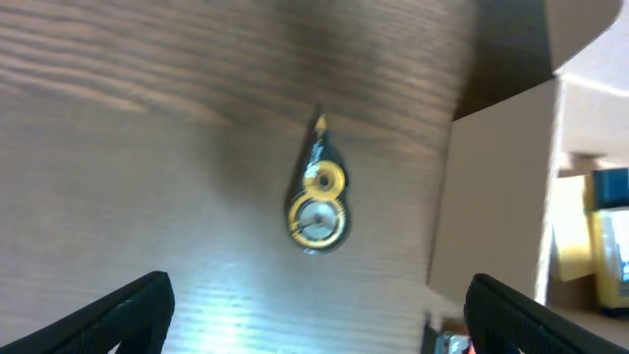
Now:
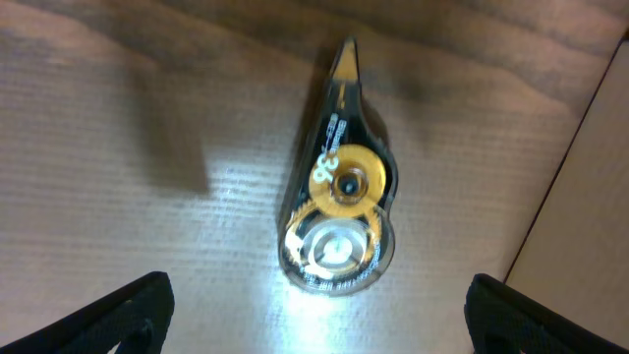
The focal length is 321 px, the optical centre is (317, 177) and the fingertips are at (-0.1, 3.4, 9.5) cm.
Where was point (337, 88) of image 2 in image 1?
[317, 132]
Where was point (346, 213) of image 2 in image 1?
[323, 197]
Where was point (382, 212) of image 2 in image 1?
[343, 198]
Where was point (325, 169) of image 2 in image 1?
[312, 171]
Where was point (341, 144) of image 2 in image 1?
[320, 159]
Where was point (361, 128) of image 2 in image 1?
[330, 152]
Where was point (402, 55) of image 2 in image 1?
[347, 123]
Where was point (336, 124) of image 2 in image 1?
[316, 148]
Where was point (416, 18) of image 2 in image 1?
[352, 108]
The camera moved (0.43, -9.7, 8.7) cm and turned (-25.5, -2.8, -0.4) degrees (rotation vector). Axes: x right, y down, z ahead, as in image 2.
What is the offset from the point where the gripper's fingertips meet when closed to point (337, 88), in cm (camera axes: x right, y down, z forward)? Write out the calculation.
Match in image 1: (317, 132)
Lens distortion: small
Without the rotation = (317, 132) rotated by (25.5, 2.8, 0.4) degrees = (335, -35)
Shift in y = -35 - 88 = -123 px
Pixels from centre = -35 - 177 = -212 px
Depth = (focal length * move down - pixels from centre * move ahead) / shift = (321 * (-9.7) - (-212) * 8.7) / (-123) = (-3113.7 - (-1844.4)) / (-123) = -1269.3 / (-123) = 10.3 cm
Right of the camera = (x - centre x) * depth / focal length = (337 - 317) * 10.3 / 321 = 0.6 cm
Down from the camera = (y - centre y) * depth / focal length = (88 - 177) * 10.3 / 321 = -2.9 cm
Offset = (right, down, depth) - fingertips = (0.6, -2.9, 10.3) - (-0.1, 3.4, 9.5) = (0.7, -6.3, 0.8) cm
Between the fingers? no
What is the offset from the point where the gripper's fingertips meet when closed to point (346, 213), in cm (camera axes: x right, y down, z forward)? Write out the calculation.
Match in image 1: (323, 197)
Lens distortion: small
Without the rotation = (323, 197) rotated by (25.5, 2.8, 0.4) degrees = (340, 48)
Shift in y = 48 - 213 = -165 px
Pixels from centre = 48 - 177 = -129 px
Depth = (focal length * move down - pixels from centre * move ahead) / shift = (321 * (-9.7) - (-129) * 8.7) / (-165) = (-3113.7 - (-1122.3)) / (-165) = -1991.4 / (-165) = 12.1 cm
Right of the camera = (x - centre x) * depth / focal length = (346 - 317) * 12.1 / 321 = 1.1 cm
Down from the camera = (y - centre y) * depth / focal length = (213 - 177) * 12.1 / 321 = 1.4 cm
Offset = (right, down, depth) - fingertips = (1.1, 1.4, 12.1) - (-0.1, 3.4, 9.5) = (1.2, -2.0, 2.6) cm
Between the fingers? no
